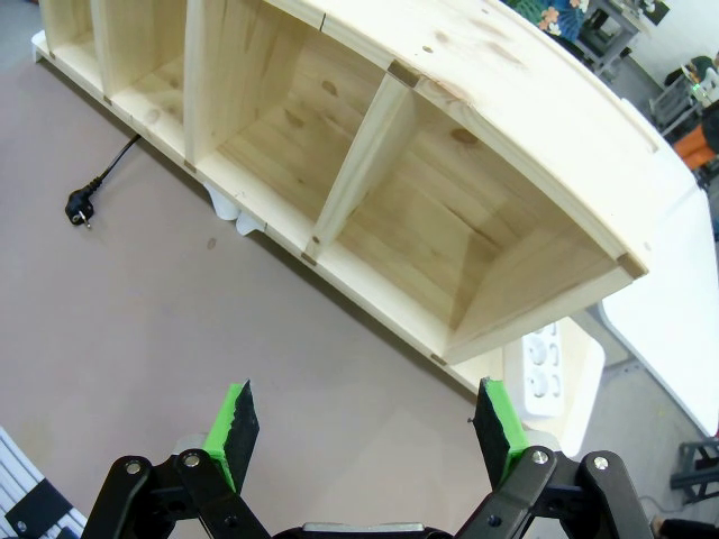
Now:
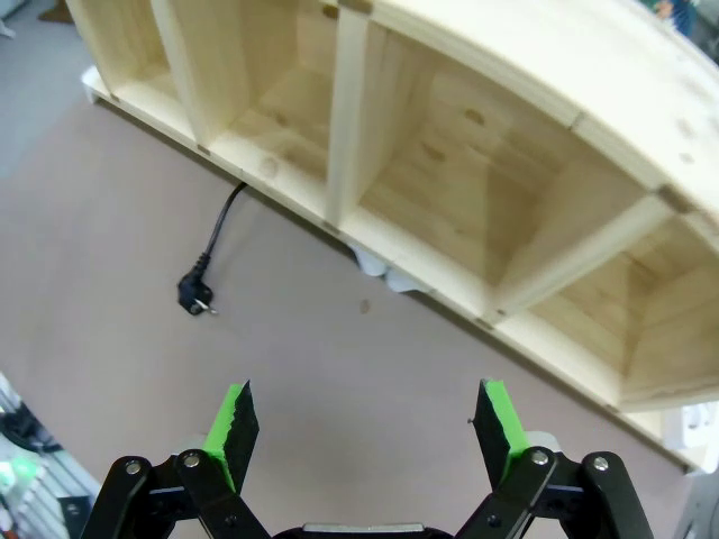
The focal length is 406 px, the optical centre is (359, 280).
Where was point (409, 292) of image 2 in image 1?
[251, 234]
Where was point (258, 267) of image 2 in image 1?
[130, 201]
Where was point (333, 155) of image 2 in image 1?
[186, 89]
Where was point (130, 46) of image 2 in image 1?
[74, 13]
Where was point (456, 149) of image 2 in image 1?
[314, 120]
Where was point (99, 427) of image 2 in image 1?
out of view
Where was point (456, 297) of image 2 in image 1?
[285, 231]
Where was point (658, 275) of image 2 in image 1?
[501, 245]
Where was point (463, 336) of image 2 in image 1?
[298, 280]
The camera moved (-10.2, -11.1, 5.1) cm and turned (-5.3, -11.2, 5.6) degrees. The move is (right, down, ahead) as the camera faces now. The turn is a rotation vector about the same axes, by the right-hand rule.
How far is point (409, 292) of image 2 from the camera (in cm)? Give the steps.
Match in image 1: (251, 234)
Lens distortion: small
Corrected for the turn = (251, 234) rotated by (5.3, 11.2, -5.6) degrees = (326, 204)
Disparity in y = 204 - 292 = -88 px
Pixels from centre = 204 - 280 = -76 px
Depth = (focal length * move down - pixels from centre * move ahead) / disparity = (406 * (-11.1) - (-76) * 5.1) / (-88) = (-4506.6 - (-387.6)) / (-88) = -4119 / (-88) = 46.8 cm
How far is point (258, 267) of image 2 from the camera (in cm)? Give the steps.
Match in image 1: (130, 201)
Lens distortion: too large to triangulate
Estimated depth ≈ 46.7 cm
